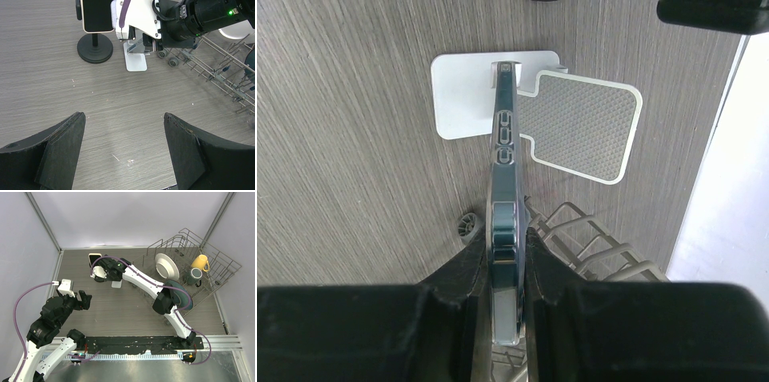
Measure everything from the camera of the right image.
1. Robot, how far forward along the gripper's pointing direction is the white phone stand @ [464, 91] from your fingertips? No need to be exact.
13 cm
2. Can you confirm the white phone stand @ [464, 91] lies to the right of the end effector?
no
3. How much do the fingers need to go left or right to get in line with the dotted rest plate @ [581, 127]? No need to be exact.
right: 4 cm
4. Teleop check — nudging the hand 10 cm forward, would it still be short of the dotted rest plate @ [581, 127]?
no
